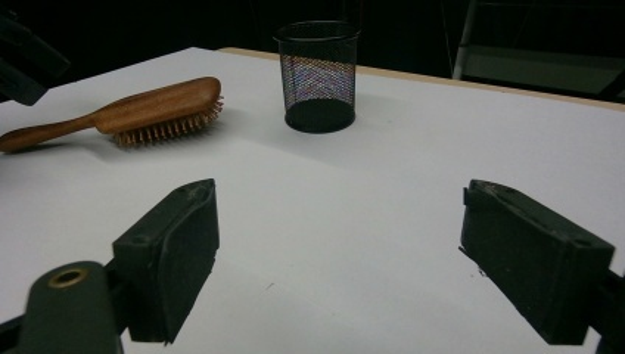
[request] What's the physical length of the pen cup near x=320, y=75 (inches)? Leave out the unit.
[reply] 4.9
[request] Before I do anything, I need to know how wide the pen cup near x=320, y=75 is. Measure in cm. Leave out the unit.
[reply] 7.4
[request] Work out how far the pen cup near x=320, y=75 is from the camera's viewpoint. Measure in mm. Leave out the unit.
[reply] 312
